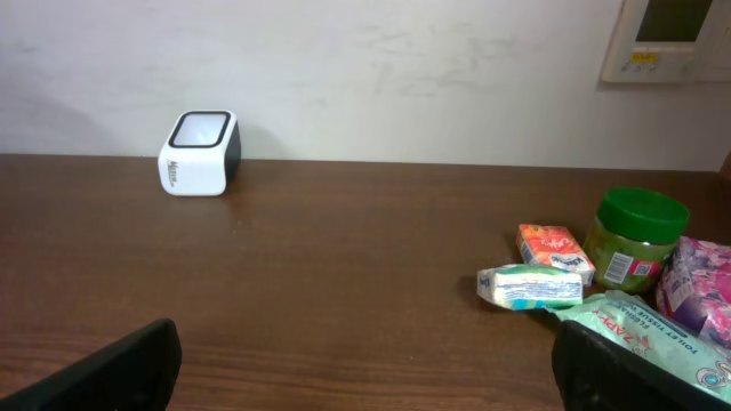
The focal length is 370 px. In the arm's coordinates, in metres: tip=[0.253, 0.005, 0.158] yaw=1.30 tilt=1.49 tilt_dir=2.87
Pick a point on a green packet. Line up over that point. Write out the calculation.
Green packet: pixel (615, 314)
Where the gripper would land: below the picture
Gap right in the picture ≈ 0.193 m
Gap up in the picture ≈ 0.143 m
Picture right, in the arm's axes = (cos(yaw), sin(yaw)) = (cos(1.30), sin(1.30)) = (0.267, 0.964)
Picture up, in the arm's axes = (-sin(yaw), cos(yaw)) = (-0.964, 0.267)
Move = gap right × picture right + gap up × picture up = 0.193 × (0.267, 0.964) + 0.143 × (-0.964, 0.267) = (-0.086, 0.224) m
Goal = tip + move = (0.253, 0.005) + (-0.086, 0.224) = (0.167, 0.229) m
Length of the move = √((-0.086)² + 0.224²) = 0.240 m
Lined up to begin with (within 0.02 m)? 0.240 ≥ 0.02, so no
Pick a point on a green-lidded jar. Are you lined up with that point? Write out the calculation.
Green-lidded jar: pixel (641, 222)
Where the gripper would land: below the picture
Gap right in the picture ≈ 0.237 m
Gap up in the picture ≈ 0.205 m
Picture right, in the arm's axes = (cos(yaw), sin(yaw)) = (cos(1.30), sin(1.30)) = (0.267, 0.964)
Picture up, in the arm's axes = (-sin(yaw), cos(yaw)) = (-0.964, 0.267)
Move = gap right × picture right + gap up × picture up = 0.237 × (0.267, 0.964) + 0.205 × (-0.964, 0.267) = (-0.134, 0.283) m
Goal = tip + move = (0.253, 0.005) + (-0.134, 0.283) = (0.119, 0.288) m
Length of the move = √((-0.134)² + 0.283²) = 0.313 m
Lined up (within 0.02 m)? 0.313 ≥ 0.02, so no
